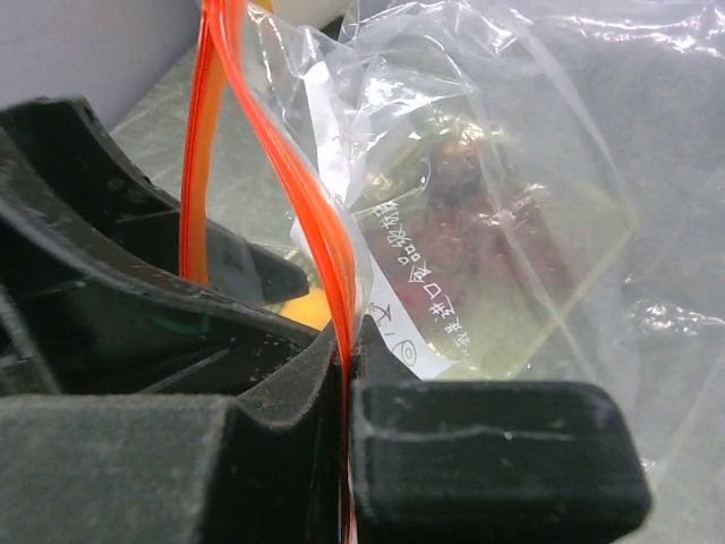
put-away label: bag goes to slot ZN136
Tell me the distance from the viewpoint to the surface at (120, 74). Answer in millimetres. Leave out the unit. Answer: 643
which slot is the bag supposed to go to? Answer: slot ZN136
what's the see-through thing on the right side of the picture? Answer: a clear plastic bag
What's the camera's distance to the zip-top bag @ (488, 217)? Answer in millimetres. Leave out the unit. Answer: 447
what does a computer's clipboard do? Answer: it temporarily holds whatever you copy or cut so you can paste it somewhere else.
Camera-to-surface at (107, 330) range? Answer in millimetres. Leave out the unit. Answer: 126
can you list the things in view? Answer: black gripper, clear plastic bag with an orange edge, white label with writing
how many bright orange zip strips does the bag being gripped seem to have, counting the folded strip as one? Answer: there's one orange strip, folded over.
